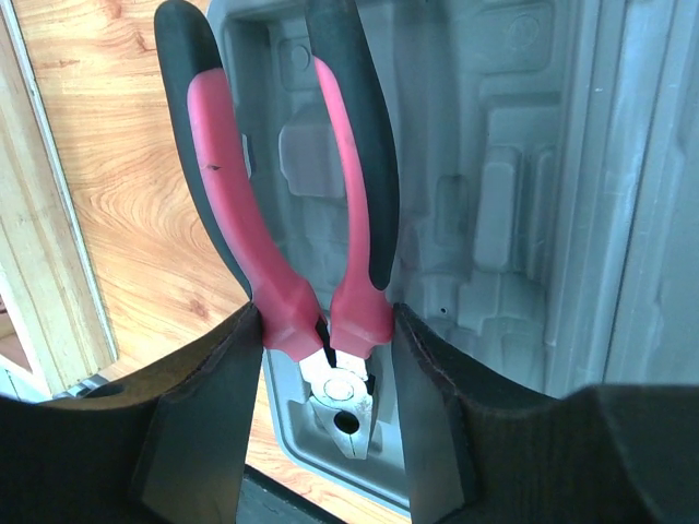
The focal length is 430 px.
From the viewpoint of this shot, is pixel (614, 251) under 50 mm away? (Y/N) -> N
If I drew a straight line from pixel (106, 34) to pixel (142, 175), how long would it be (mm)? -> Close to 70 mm.
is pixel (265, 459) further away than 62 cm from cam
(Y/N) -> N
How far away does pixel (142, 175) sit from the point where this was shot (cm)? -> Looks like 23.4 cm.
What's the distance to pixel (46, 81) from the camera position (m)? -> Close to 0.252 m.
